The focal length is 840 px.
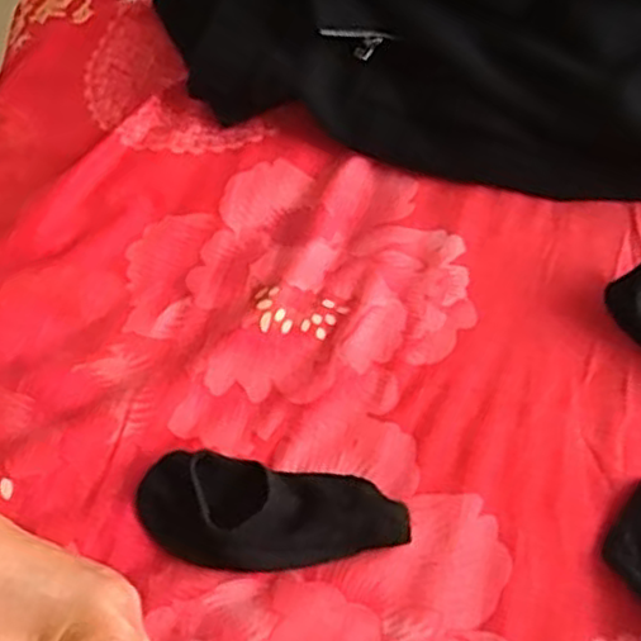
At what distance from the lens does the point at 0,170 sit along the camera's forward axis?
0.688m

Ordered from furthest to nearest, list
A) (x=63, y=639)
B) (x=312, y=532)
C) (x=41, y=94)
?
(x=41, y=94), (x=312, y=532), (x=63, y=639)

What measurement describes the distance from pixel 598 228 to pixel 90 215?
393 mm

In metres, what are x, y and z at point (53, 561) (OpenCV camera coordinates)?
(-0.093, 0.084, 0.296)

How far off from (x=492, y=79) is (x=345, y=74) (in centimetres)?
11.4

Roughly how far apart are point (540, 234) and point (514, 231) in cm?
1.9

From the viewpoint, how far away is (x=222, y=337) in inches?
23.12

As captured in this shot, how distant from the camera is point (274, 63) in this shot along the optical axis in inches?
26.09

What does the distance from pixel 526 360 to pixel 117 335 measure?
0.940 ft

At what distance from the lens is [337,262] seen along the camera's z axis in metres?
0.630

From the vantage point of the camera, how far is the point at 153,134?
67.8 centimetres

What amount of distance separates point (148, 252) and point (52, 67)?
0.705 feet

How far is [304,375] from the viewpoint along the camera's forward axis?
580 mm

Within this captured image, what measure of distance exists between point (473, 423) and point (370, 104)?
0.875 ft

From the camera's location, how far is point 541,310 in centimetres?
61.2

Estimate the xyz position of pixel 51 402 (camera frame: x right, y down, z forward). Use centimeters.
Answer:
(-17.7, 5.4, 55.9)

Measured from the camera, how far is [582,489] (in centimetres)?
53.8

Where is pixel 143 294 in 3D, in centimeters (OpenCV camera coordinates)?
(-12.9, -1.9, 61.6)

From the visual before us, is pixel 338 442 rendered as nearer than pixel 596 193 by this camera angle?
Yes

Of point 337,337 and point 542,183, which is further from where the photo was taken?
point 542,183

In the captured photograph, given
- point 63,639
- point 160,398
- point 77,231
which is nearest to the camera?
point 63,639

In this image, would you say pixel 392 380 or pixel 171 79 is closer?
pixel 392 380

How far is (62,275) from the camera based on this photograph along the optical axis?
24.13 inches
